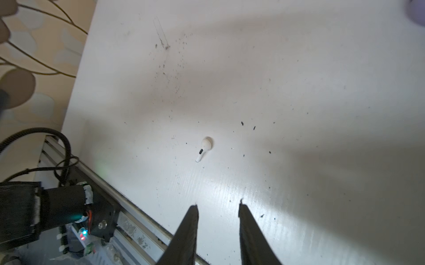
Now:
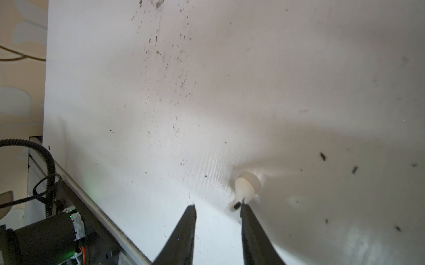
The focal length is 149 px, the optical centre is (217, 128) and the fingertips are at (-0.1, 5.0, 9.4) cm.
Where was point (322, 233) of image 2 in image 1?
[241, 162]
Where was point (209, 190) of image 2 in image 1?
[187, 151]
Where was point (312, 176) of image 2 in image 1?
[238, 134]
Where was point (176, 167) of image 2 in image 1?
[169, 141]
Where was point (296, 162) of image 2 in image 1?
[231, 128]
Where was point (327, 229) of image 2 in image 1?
[244, 159]
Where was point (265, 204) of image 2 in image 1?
[216, 153]
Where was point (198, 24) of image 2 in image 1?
[188, 60]
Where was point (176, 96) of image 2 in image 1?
[173, 98]
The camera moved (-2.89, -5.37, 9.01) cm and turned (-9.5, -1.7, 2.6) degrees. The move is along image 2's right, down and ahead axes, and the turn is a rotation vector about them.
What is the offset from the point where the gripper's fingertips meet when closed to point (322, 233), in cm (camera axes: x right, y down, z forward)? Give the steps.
Same point in image 1: (241, 162)
Lens distortion: small
Corrected for the turn = (241, 162) rotated by (9.5, 1.7, -2.6) degrees = (246, 136)
Disparity in y = 136 - 233 = -97 px
Pixels from centre = 136 - 128 = 8 px
Depth = (focal length · move down - pixels from centre · move ahead) / disparity = (149 · (-5.37) - 8 · 9.01) / (-97) = (-800.13 - 72.08) / (-97) = -872.21 / (-97) = 9.0 cm
Right of the camera ≈ 6.3 cm
Down from the camera ≈ 6.0 cm
From the fingertips = (right, down, depth) - fingertips = (6.3, 6.0, 9.0) - (-0.1, 5.0, 9.4) = (6.4, 1.0, -0.4) cm
Between the fingers? no
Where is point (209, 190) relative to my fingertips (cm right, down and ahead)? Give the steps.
Same point in image 1: (187, 151)
Lens distortion: small
Corrected for the turn = (187, 151) rotated by (9.5, 1.7, -2.6) degrees = (192, 127)
Disparity in y = 127 - 190 = -63 px
Pixels from centre = 127 - 128 = -1 px
Depth = (focal length · move down - pixels from centre · move ahead) / disparity = (149 · (-5.37) - (-1) · 9.01) / (-63) = (-800.13 - (-9.01)) / (-63) = -791.12 / (-63) = 12.6 cm
Right of the camera ≈ -0.7 cm
Down from the camera ≈ 4.9 cm
From the fingertips = (right, down, depth) - fingertips = (-0.7, 4.9, 12.6) - (-0.1, 5.0, 9.4) = (-0.6, -0.1, 3.2) cm
Between the fingers? no
